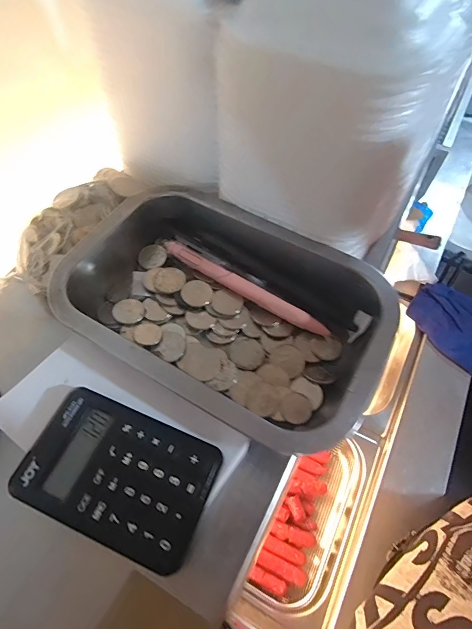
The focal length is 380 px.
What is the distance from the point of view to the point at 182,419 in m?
0.219

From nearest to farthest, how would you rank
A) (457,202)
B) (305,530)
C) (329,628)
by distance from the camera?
(329,628) → (305,530) → (457,202)

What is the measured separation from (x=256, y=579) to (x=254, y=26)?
2.315 feet

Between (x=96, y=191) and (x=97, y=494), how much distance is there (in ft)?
0.712

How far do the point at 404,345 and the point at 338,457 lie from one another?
30.0cm

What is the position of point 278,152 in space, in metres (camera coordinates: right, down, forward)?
(0.025, -0.096, 0.224)

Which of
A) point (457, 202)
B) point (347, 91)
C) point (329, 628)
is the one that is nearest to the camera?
point (347, 91)

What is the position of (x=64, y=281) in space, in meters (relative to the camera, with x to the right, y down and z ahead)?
(-0.110, -0.021, 0.242)

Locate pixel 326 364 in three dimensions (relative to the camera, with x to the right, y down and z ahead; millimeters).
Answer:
(62, 34, 257)

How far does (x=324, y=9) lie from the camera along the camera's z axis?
174 millimetres

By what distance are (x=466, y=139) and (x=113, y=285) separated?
1.574 meters

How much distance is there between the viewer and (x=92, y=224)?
279mm

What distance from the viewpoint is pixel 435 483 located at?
2.119 ft

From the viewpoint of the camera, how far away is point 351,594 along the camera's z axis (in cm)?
58.4

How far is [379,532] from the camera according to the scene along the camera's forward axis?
2.028ft

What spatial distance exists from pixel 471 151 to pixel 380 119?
1.493m

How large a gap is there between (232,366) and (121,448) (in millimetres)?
86

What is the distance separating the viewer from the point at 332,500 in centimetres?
71.4

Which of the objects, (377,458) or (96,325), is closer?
(96,325)

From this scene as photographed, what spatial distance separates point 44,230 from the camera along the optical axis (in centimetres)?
27.5

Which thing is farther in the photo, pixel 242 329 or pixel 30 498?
pixel 242 329

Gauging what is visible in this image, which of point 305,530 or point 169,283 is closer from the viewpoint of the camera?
point 169,283

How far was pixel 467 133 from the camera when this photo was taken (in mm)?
1393
